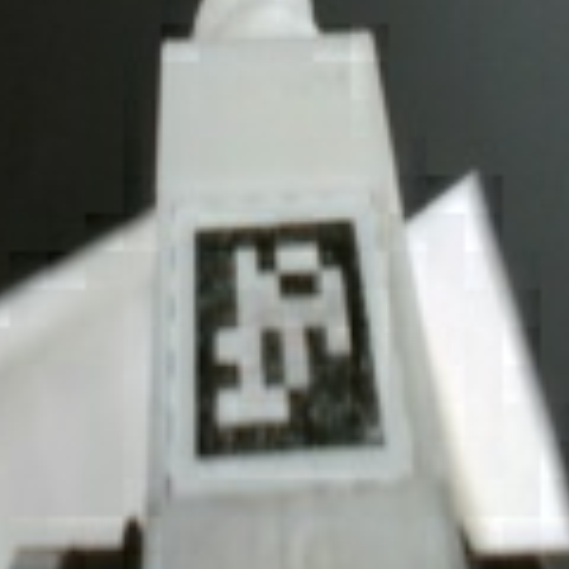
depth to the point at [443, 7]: 8 in
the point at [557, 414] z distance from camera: 8 in
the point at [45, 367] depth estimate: 8 in
